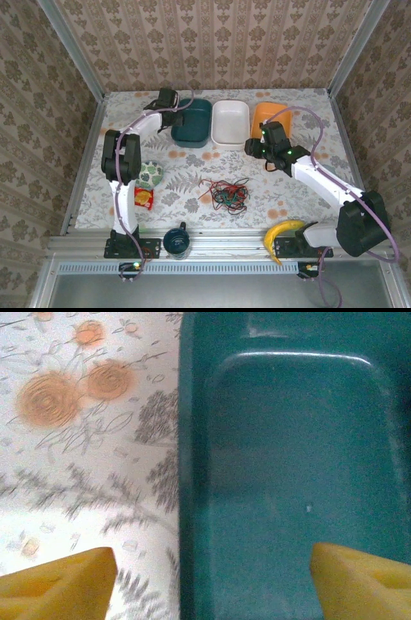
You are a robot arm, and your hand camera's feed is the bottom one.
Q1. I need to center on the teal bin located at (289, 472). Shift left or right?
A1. From what I can see, right.

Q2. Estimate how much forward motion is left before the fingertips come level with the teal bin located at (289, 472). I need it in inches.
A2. 3.1 in ahead.

